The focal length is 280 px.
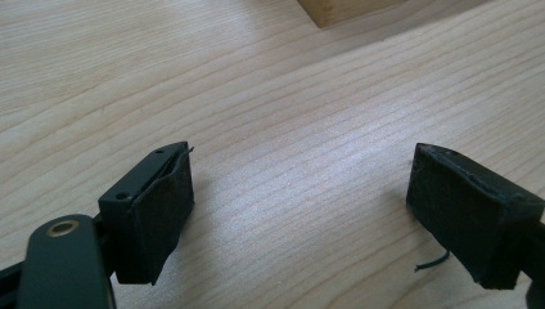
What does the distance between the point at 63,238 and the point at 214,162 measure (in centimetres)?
5.7

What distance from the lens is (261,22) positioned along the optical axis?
14.6 cm

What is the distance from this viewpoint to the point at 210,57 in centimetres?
13.5

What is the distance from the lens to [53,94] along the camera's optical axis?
125mm

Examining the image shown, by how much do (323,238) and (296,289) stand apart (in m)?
0.019

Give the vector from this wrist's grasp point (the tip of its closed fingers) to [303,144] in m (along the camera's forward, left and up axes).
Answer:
(0.001, -0.003, 0.010)

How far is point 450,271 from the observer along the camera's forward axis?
0.299 ft

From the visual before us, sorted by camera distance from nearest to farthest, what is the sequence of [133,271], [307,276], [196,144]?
[133,271] → [307,276] → [196,144]

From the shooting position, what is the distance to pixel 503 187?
58 millimetres

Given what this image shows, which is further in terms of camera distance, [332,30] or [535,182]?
[332,30]

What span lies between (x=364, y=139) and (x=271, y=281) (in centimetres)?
6.5

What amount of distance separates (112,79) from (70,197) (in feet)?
0.188

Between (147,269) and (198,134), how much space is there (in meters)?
0.060

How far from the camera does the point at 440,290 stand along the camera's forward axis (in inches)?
3.49

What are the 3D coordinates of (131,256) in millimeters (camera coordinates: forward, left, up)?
(67, 34, -25)

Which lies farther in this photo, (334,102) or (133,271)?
(334,102)

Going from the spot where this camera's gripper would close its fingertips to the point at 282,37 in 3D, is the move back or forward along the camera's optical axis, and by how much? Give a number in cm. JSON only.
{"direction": "forward", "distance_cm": 2.8}

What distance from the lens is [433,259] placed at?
0.305 feet

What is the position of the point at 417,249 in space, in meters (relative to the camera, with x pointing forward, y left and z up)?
(0.094, -0.050, -0.032)

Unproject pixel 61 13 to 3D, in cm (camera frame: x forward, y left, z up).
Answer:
(15.1, 11.5, 7.7)

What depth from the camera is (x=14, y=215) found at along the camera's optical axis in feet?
0.330

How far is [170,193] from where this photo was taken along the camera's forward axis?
77mm

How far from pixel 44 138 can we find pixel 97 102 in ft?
0.082

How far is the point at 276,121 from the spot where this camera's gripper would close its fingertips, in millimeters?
23

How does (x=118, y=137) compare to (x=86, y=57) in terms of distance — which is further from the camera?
(x=86, y=57)

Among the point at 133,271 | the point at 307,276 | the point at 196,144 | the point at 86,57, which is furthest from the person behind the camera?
the point at 86,57

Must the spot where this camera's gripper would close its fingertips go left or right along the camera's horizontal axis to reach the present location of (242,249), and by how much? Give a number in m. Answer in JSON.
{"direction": "left", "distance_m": 0.021}
